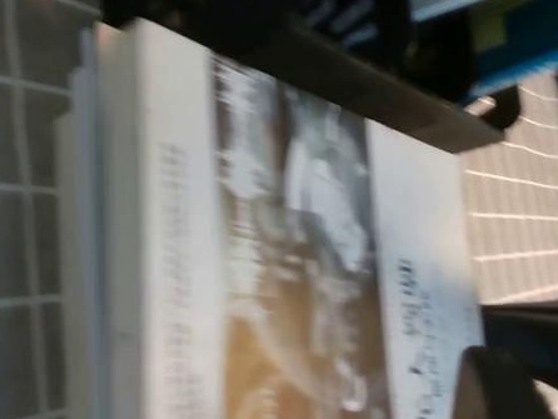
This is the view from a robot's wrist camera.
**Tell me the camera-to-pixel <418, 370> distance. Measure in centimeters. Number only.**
33.0

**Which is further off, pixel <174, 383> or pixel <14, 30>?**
pixel <14, 30>

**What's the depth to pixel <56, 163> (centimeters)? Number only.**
29.1

